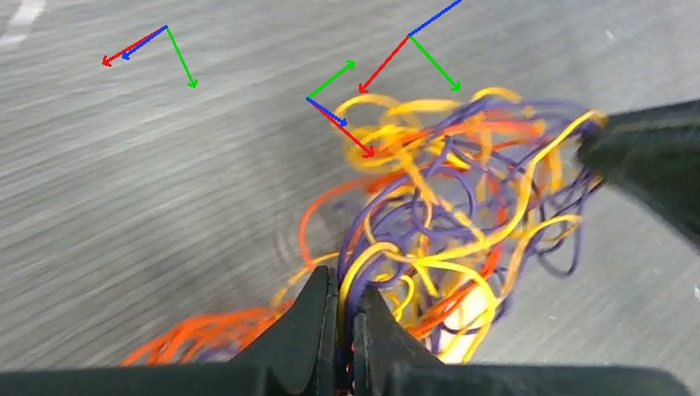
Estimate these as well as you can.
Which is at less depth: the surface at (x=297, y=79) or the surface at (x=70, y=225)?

The surface at (x=70, y=225).

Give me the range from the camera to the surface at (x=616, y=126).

6.2 in.

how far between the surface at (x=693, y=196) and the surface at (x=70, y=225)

8.0 in.

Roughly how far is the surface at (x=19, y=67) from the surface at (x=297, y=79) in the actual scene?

3.9 in.

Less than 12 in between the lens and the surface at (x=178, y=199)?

Yes.

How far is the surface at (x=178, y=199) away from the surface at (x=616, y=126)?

6.0 in.

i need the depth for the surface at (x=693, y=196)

6.1 in.

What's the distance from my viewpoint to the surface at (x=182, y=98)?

7.5 in.

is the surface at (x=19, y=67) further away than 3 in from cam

Yes.

